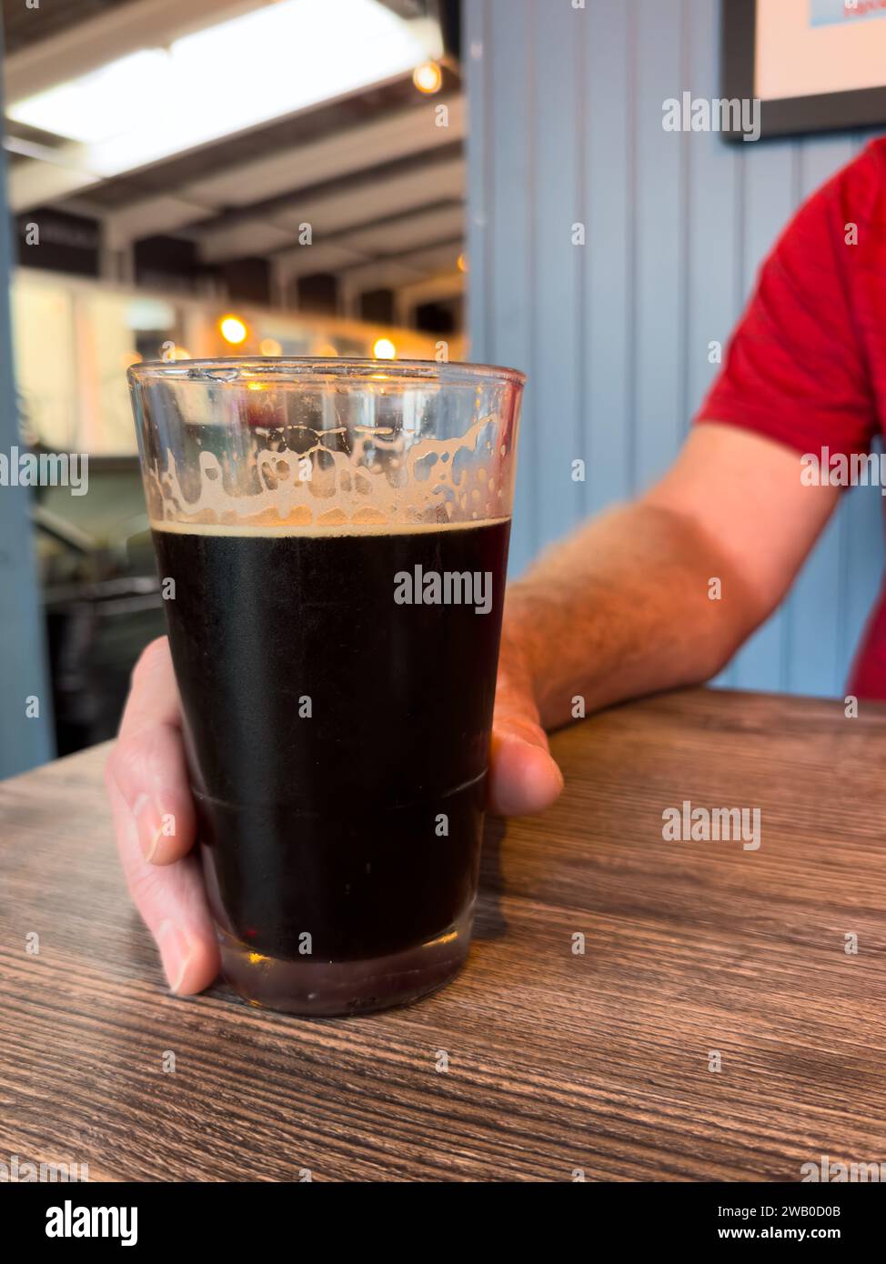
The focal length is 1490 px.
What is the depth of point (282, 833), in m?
0.336
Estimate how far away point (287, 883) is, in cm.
33.7
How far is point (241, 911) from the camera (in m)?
0.344
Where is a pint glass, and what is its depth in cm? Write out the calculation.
Pixel: (331, 657)
Endpoints: (321, 363), (347, 1010)
Apparent span = √((347 − 321)² + (1010 − 363)²) = 648 px
Physical span ≈ 14.6 cm
Depth = focal length × physical span / apparent span = 1490 × 14.6 / 648 = 33.6 cm
